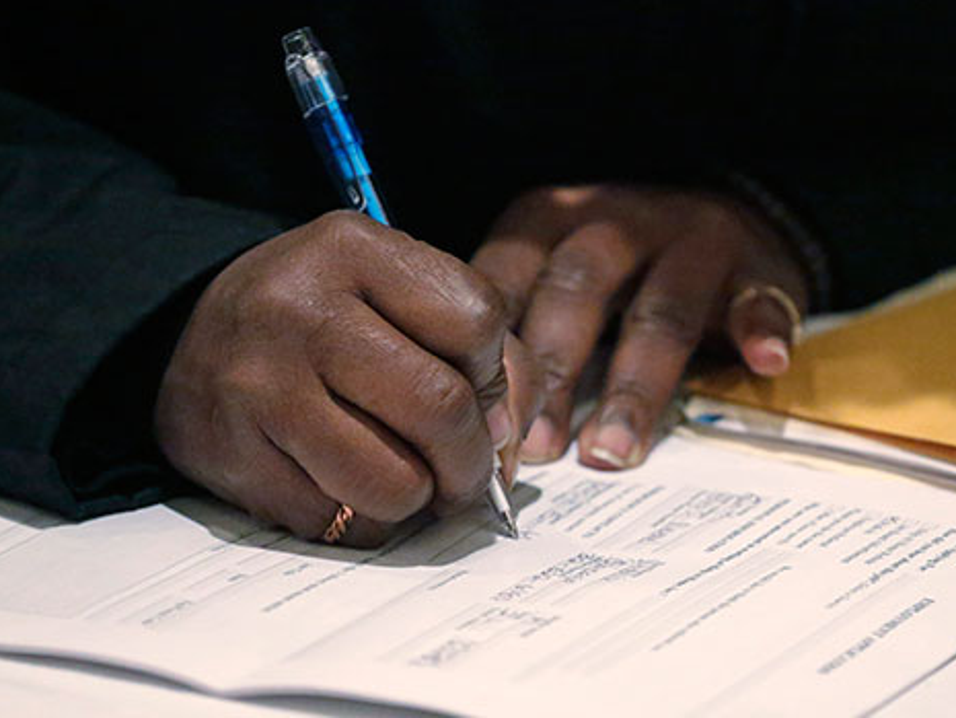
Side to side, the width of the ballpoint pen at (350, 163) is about 1.0 centimetres.
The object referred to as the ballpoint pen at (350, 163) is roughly 13.6 centimetres long.
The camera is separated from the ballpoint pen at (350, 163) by 50.3 centimetres.
